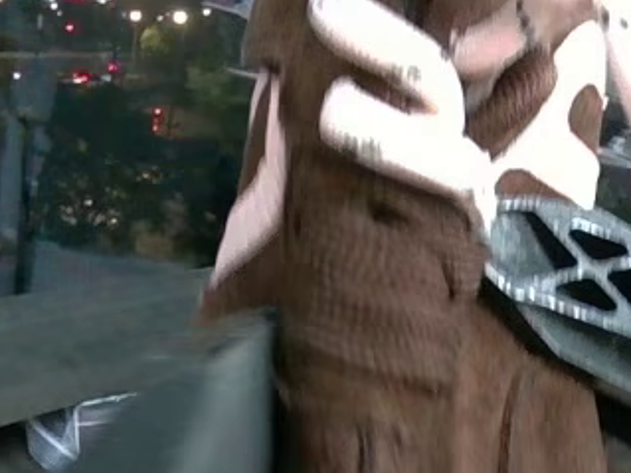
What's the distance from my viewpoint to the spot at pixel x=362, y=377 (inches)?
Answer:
3.8 inches.
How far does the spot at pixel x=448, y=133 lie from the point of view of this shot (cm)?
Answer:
9.7 centimeters.
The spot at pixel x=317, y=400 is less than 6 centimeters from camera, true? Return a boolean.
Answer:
False
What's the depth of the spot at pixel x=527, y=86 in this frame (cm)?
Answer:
12.3 centimeters.
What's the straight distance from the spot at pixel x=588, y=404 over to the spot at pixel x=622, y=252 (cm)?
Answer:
2.5 centimeters.
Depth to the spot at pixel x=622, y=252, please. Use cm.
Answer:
12.1 centimeters.
